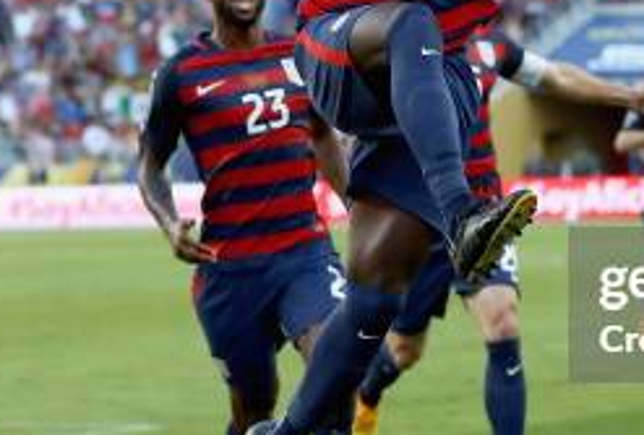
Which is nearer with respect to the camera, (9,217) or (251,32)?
(251,32)

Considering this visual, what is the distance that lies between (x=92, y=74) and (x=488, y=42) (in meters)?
40.0

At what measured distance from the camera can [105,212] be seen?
164ft

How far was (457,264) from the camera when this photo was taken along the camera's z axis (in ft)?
27.8

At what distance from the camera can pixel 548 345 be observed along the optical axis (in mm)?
23603

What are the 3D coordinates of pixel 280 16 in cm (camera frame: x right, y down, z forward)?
(-78, -377, 5209)

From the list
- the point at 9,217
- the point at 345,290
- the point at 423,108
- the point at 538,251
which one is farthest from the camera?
the point at 9,217

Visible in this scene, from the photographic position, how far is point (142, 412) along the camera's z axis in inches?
732

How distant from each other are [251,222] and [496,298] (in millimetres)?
2263

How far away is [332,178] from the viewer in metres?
11.4

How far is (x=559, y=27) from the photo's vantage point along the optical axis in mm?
54986

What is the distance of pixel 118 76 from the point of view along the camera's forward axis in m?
53.3

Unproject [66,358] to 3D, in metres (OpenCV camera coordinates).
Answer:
(-2.15, 1.19, 23.55)

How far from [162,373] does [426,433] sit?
5.27 meters

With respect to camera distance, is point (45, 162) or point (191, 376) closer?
point (191, 376)

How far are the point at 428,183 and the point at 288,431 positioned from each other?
4.56 feet

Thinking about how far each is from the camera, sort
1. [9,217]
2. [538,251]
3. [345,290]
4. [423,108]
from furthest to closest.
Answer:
[9,217] > [538,251] > [345,290] > [423,108]

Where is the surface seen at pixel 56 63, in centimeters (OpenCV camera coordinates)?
(-513, -297, 5375)

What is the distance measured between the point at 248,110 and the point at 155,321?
1607 centimetres

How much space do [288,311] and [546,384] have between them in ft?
29.0

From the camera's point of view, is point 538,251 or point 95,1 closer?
point 538,251

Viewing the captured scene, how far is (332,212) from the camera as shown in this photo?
144ft

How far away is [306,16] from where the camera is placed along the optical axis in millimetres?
9280
